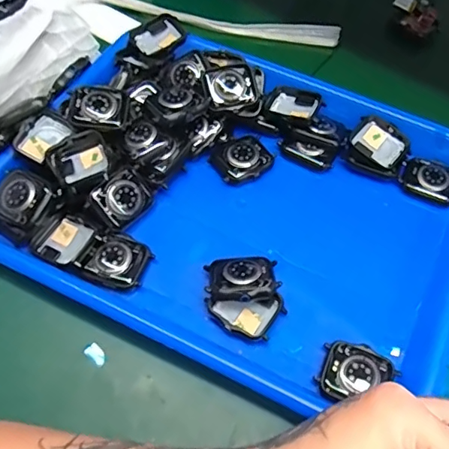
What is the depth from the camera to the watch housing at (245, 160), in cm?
39.1
